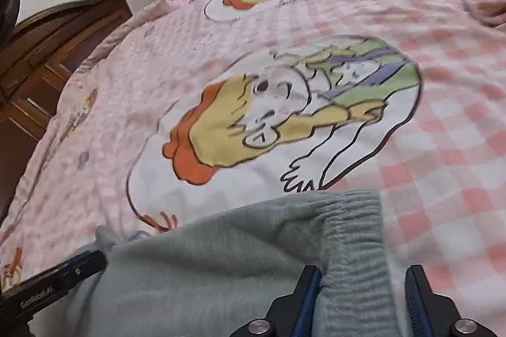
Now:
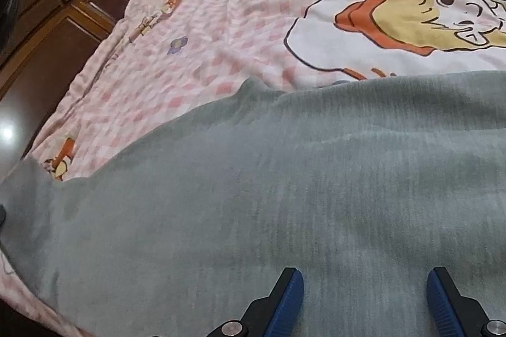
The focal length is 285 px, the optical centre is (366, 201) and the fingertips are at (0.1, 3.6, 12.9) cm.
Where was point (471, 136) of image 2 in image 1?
[199, 297]
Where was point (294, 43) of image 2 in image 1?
[134, 176]
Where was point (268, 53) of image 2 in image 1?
[118, 188]
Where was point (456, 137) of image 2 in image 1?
[188, 299]
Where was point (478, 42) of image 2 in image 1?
[265, 143]
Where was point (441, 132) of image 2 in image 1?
[182, 293]
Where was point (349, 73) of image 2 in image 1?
[146, 221]
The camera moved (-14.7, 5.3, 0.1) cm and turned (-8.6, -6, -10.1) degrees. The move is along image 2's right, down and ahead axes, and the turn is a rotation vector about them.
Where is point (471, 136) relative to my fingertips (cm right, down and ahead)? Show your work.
Match in image 1: (199, 297)
Lens distortion: too large to triangulate
Depth by eye: about 14.0 cm
Right of the camera: about 5.5 cm
Down from the camera: about -3.4 cm
From the fingertips = (right, down, depth) - fingertips = (5.5, -3.4, 14.0) - (0.1, 3.6, 12.9) = (5.4, -7.0, 1.1) cm
Would closing now pinch that exact spot? no
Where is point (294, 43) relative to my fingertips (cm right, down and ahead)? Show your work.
Match in image 1: (134, 176)
Lens distortion: too large to triangulate
Depth by eye: about 25.2 cm
Right of the camera: about -7.4 cm
Down from the camera: about -16.2 cm
From the fingertips = (right, down, depth) - fingertips = (-7.4, -16.2, 25.2) - (0.1, 3.6, 12.9) = (-7.5, -19.8, 12.3) cm
Would closing now pinch that exact spot? no
